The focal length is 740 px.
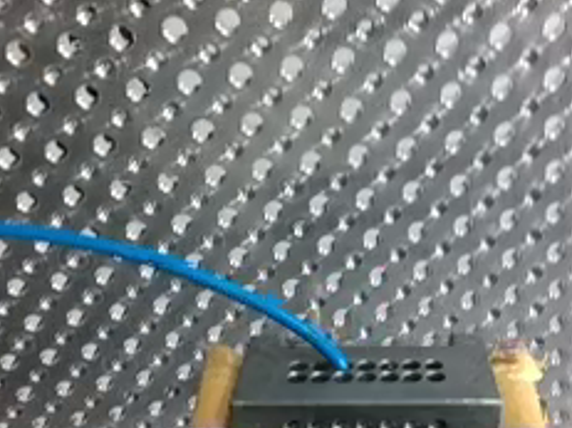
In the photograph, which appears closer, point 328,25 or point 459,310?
point 328,25

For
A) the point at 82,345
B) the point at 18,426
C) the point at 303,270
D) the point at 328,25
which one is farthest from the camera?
the point at 18,426

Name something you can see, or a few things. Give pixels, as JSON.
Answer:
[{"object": "dark connector", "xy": [365, 414]}]

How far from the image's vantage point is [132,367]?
1.186 ft

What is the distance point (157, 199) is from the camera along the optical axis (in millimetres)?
319

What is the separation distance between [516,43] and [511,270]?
10.2 cm

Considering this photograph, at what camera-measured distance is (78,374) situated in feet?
1.21

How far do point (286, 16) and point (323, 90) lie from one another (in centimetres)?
3.1

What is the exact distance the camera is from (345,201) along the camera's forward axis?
31.4cm

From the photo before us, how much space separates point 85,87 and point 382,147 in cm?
11.8

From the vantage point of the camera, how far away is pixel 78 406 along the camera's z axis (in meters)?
0.38

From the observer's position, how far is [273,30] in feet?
0.93

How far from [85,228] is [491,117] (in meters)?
0.18

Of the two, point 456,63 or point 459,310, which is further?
point 459,310

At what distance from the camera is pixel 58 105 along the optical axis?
303mm

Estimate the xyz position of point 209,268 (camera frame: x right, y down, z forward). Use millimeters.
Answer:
(-34, 24, 335)

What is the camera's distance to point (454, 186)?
30.8 cm

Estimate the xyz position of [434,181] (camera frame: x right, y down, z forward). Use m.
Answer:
(0.062, -0.014, 0.307)
